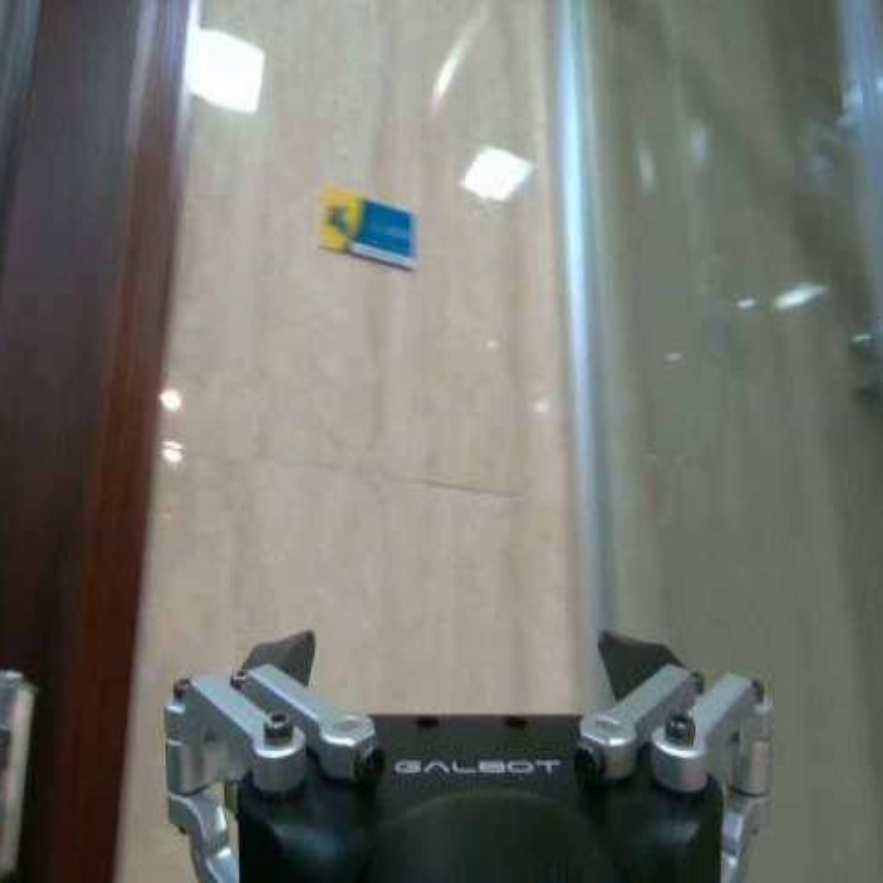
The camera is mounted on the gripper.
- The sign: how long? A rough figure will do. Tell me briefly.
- 0.12 metres, roughly.
